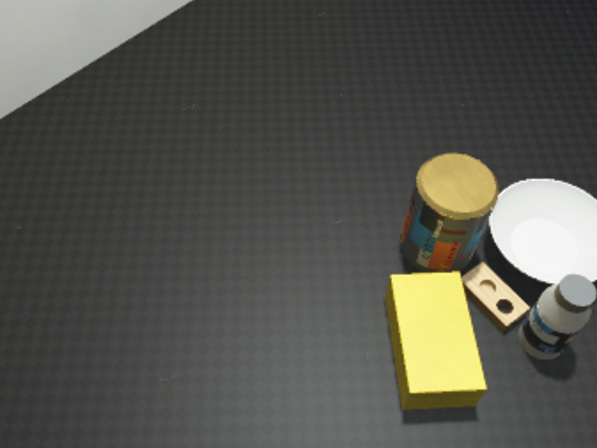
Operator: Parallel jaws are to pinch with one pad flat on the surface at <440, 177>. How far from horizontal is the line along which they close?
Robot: 90 deg.
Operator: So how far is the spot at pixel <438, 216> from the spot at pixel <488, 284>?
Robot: 11.5cm.
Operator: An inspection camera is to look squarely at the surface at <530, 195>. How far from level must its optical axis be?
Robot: 41 deg.
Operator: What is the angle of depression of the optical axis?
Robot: 57 deg.
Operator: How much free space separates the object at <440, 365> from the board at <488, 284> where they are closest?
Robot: 1.1cm.
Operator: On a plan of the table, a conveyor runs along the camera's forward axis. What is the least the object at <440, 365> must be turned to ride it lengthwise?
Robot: 6 deg.
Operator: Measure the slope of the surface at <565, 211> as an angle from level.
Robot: 44 deg.
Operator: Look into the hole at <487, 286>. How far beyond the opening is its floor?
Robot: 0.9cm.
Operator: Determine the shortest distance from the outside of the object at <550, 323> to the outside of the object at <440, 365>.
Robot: 5.5cm.
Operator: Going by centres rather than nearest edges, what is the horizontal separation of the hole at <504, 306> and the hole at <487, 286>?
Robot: 2.4cm.
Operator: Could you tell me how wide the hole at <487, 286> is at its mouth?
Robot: 1.6cm.
